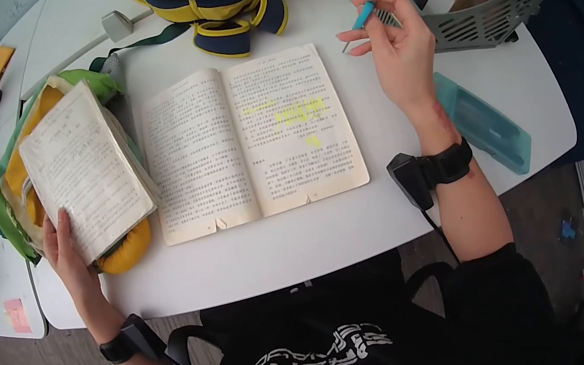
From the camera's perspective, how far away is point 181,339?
1.350ft

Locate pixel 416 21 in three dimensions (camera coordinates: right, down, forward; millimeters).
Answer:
(119, -153, 199)

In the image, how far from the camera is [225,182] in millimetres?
298

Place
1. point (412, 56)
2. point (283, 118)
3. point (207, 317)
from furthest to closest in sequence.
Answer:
1. point (207, 317)
2. point (283, 118)
3. point (412, 56)

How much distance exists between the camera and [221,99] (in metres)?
0.317

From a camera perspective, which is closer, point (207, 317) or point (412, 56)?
point (412, 56)

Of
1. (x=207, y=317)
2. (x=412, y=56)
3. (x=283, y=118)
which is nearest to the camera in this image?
(x=412, y=56)

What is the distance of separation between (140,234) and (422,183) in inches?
13.31

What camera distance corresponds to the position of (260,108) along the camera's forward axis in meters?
0.326

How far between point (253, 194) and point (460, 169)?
0.775 ft

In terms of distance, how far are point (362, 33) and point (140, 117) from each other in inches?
12.38

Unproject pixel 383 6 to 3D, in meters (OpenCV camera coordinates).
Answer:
(0.101, -0.192, 0.231)

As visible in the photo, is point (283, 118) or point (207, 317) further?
point (207, 317)

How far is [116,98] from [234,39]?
19.0cm

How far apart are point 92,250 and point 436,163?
41.2cm

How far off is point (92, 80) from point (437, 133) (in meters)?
0.462

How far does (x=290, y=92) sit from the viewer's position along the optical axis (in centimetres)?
32.9

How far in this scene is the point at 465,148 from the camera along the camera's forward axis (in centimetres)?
24.7

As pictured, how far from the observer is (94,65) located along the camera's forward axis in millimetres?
327

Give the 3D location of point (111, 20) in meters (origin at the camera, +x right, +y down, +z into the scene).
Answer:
(-0.300, -0.280, 0.311)

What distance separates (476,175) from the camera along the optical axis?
0.821 ft

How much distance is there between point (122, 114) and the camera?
0.318m
